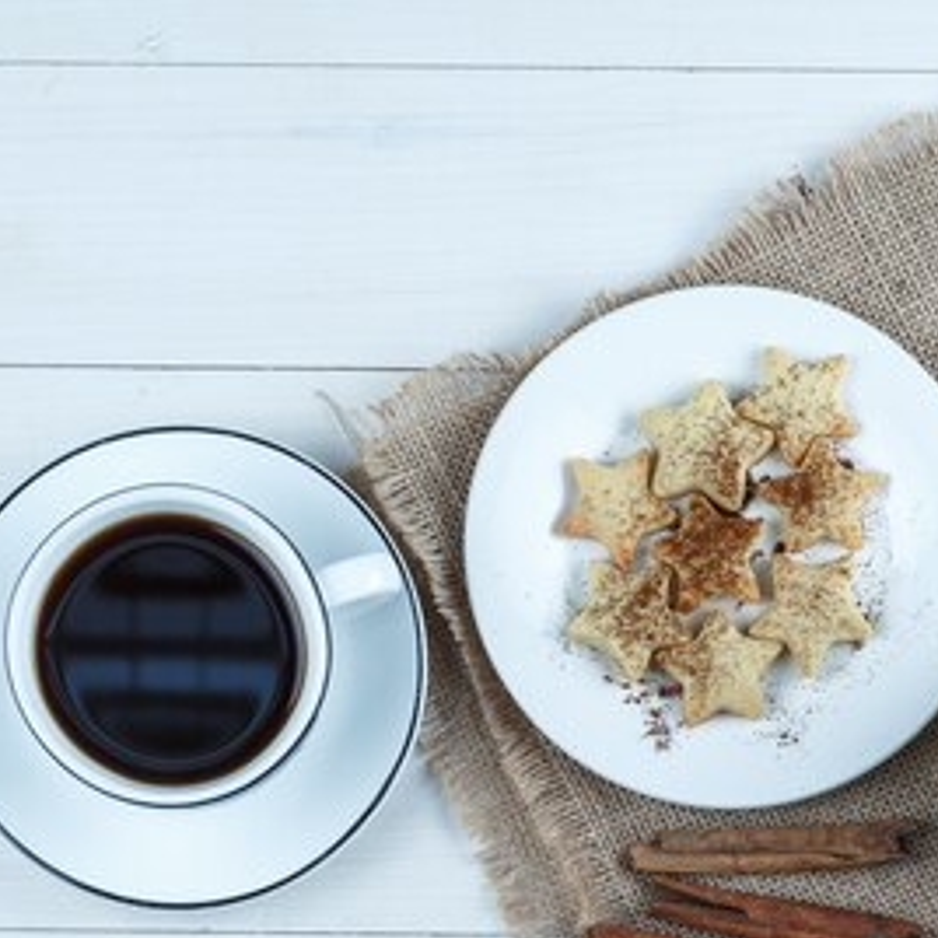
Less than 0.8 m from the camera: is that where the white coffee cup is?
No.
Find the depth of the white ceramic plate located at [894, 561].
About 1.068 m.
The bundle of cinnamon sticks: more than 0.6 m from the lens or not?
Yes.
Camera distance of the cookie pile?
About 1.063 m.
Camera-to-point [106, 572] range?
About 1.014 m.
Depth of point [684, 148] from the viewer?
About 1.120 m.
